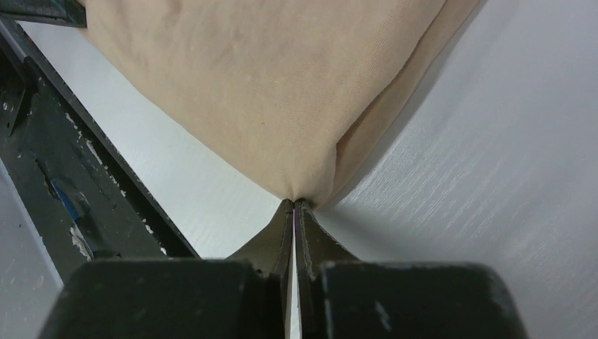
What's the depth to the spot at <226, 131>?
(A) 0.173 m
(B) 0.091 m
A
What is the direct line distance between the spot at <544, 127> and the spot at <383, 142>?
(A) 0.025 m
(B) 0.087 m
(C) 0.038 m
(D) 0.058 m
D
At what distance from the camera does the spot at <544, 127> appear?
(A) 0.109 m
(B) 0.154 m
A
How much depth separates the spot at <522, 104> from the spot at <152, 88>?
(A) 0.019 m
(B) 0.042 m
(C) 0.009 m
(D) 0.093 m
D
